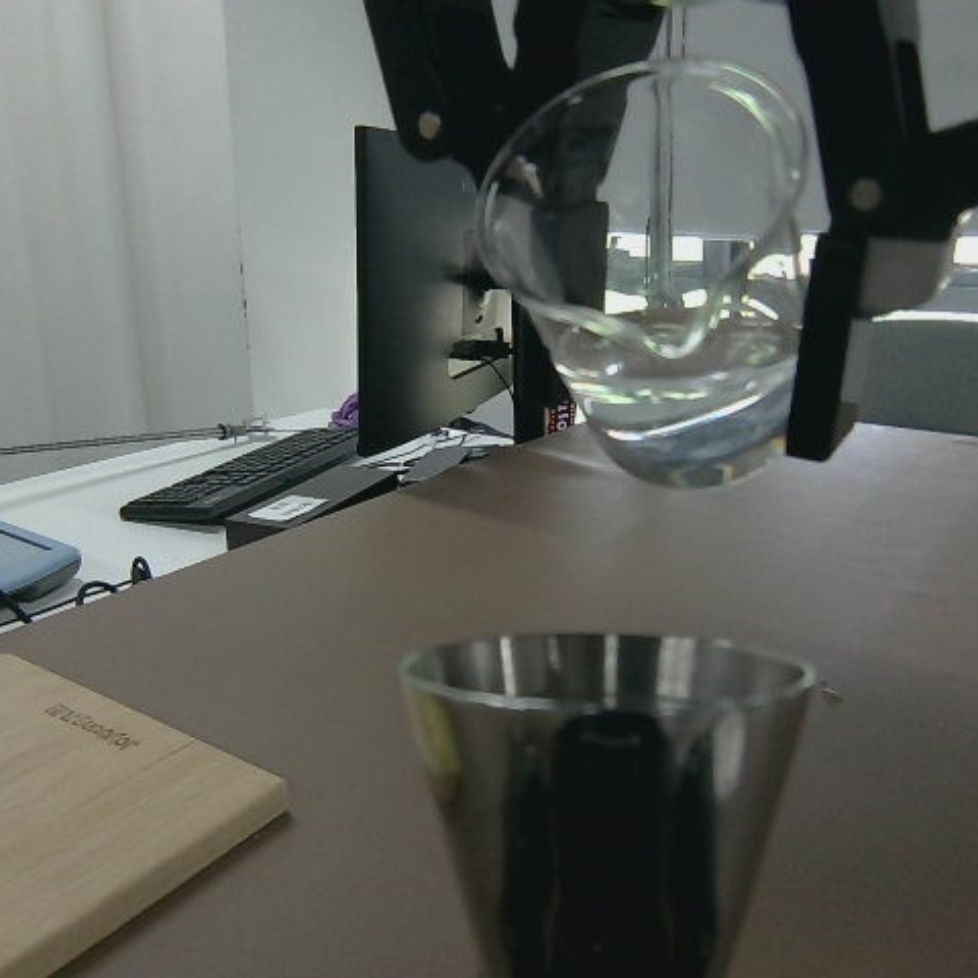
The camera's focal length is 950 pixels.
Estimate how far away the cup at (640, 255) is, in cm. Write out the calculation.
Real span ≈ 6.8 cm
Edge pixels: (637, 472), (643, 63)
Apparent span = √((643 − 637)² + (472 − 63)²) = 409 px
Depth = focal length × real span ÷ apparent span = 950 × 6.8 ÷ 409 = 15.8 cm
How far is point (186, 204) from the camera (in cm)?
233.9
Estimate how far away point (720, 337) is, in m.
0.149
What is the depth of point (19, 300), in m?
2.555
